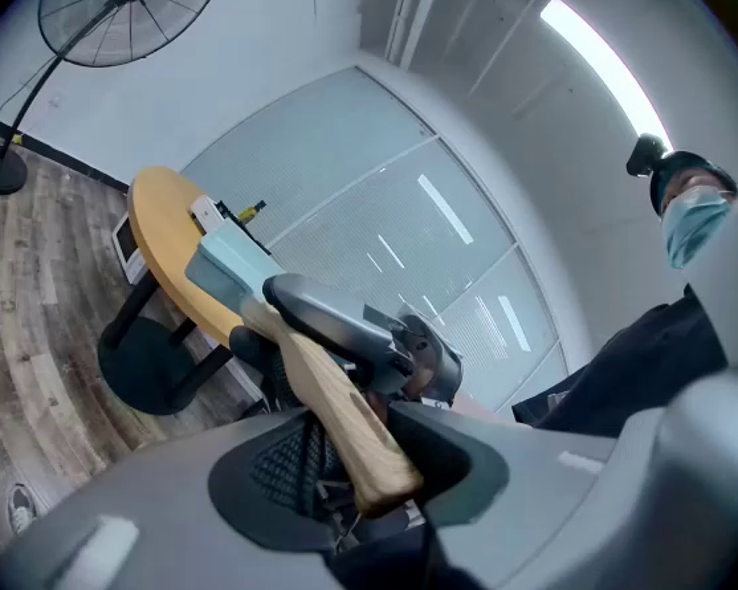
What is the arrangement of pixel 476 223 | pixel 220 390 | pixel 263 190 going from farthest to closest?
pixel 476 223 > pixel 263 190 > pixel 220 390

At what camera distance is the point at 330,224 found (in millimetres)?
1280

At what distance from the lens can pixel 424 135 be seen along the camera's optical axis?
1386 mm

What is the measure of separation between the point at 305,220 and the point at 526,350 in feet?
6.79

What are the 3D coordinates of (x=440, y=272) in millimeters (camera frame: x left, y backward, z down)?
(-502, -1364, -162)

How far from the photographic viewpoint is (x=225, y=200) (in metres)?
1.18

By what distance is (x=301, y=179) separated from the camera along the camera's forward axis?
4.122 ft

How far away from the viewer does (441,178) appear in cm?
138.8

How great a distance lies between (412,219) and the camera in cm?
134.9

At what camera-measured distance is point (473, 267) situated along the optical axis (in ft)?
4.59

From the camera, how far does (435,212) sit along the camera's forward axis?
54.01 inches

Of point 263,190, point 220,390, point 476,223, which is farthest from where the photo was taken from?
point 476,223

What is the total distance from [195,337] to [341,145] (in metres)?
1.68

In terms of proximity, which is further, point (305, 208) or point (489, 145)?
point (489, 145)

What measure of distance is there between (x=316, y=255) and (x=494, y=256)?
1.34 metres

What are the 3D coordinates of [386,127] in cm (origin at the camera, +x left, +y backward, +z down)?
(-14.1, -134.6, -132.9)

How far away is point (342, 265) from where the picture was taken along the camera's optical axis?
4.216ft

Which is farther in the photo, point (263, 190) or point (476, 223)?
point (476, 223)

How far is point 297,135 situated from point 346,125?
38.2 cm

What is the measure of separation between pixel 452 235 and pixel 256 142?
1636 mm

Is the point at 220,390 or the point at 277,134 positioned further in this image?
the point at 277,134

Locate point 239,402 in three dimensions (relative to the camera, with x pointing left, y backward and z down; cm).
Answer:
(83.3, -103.4, 67.7)

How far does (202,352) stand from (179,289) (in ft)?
3.65
